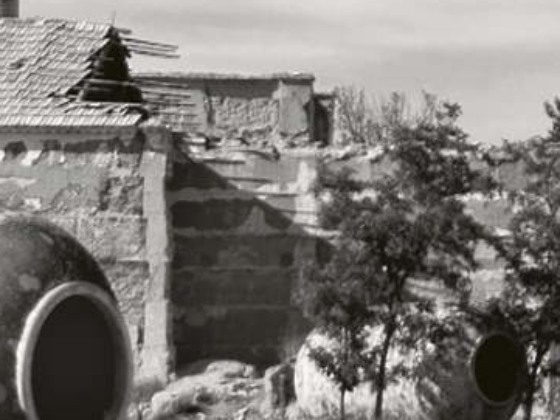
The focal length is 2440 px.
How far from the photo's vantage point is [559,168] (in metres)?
22.6

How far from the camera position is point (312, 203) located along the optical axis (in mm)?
24079

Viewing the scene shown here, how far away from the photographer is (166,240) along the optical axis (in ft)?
78.9

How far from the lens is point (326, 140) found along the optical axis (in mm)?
35961

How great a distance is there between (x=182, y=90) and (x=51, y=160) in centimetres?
360

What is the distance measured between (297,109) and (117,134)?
42.7 feet

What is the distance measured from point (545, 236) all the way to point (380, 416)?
2.21 meters

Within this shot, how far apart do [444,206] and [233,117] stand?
720 inches

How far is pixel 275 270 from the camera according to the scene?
24081 millimetres

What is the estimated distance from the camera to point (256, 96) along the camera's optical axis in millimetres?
41466

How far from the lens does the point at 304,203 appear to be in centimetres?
2413

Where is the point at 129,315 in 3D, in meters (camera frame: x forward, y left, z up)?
(24.10, 1.47, -1.03)

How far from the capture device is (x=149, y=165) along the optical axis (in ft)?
80.1

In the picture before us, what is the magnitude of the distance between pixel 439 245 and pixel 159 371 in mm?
3317

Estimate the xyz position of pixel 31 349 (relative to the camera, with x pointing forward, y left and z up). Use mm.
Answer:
(10256, 1032, -581)

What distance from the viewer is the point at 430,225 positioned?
21705mm

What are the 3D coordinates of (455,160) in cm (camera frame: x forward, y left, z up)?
(2244, -162, 46)
